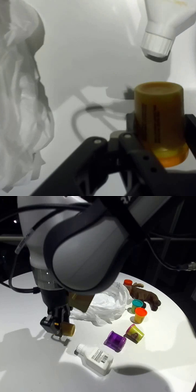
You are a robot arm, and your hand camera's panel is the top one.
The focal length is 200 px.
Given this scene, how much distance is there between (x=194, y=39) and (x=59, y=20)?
0.160 metres

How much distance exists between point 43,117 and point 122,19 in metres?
0.154

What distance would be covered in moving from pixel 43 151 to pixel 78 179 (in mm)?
237

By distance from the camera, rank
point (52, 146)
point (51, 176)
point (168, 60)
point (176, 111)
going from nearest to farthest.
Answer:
1. point (51, 176)
2. point (176, 111)
3. point (168, 60)
4. point (52, 146)

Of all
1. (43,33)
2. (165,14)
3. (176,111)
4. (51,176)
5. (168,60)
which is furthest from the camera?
(43,33)

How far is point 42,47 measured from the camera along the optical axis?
26.2 centimetres

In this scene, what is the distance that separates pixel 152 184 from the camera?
7.5 centimetres

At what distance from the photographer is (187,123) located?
15.2 centimetres

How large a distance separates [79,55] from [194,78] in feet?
0.474

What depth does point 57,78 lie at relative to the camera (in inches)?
10.64

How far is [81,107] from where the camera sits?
0.276 m

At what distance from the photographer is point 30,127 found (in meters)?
0.227

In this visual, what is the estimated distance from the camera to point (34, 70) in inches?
10.26

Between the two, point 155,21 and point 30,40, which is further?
point 30,40

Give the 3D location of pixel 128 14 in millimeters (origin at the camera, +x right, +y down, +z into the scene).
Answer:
(35, -96, 226)

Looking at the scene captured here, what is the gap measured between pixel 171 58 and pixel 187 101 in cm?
5.8

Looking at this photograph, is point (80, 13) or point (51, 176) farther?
point (80, 13)

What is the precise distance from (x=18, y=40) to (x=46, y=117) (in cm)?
9.9

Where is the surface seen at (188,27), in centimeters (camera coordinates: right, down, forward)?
(10.2, -8.0, 21.5)

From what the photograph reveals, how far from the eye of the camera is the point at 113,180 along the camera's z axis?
0.304 meters

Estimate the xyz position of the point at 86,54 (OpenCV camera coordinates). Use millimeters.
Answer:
(-13, -54, 251)

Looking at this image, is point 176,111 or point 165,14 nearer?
point 176,111

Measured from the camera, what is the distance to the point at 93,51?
0.814 feet
